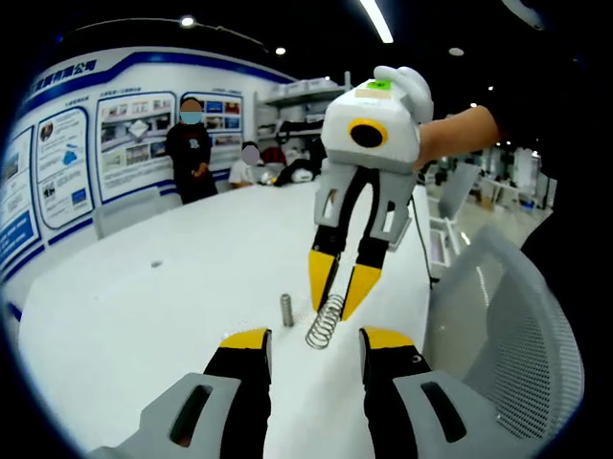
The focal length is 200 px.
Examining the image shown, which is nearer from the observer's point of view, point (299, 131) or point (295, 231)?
point (295, 231)

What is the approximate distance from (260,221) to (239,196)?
48.5 centimetres

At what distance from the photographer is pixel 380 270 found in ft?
0.463

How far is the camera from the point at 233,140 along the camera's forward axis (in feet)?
7.796

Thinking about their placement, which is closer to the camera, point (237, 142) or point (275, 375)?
point (275, 375)

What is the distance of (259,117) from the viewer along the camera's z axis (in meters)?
2.622

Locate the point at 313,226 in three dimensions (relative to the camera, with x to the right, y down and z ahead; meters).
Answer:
(0.007, -0.027, 0.647)

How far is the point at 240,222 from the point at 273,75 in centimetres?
323.0

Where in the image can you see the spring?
[324,325]

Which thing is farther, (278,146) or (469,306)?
(278,146)

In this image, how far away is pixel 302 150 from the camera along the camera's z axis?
110.76 inches

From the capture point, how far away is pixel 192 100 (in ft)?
5.496

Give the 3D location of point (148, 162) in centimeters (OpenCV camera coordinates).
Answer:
(-165.8, -74.0, 148.1)

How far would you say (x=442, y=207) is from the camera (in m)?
1.108

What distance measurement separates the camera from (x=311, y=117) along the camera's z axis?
7.821ft

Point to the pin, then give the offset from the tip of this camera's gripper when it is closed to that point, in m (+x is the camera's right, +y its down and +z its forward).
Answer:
[284, 310], offset (-0.040, 0.045, 0.148)

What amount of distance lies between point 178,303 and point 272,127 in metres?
2.964

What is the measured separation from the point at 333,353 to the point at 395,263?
0.895 feet

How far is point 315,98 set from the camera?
2.430 metres
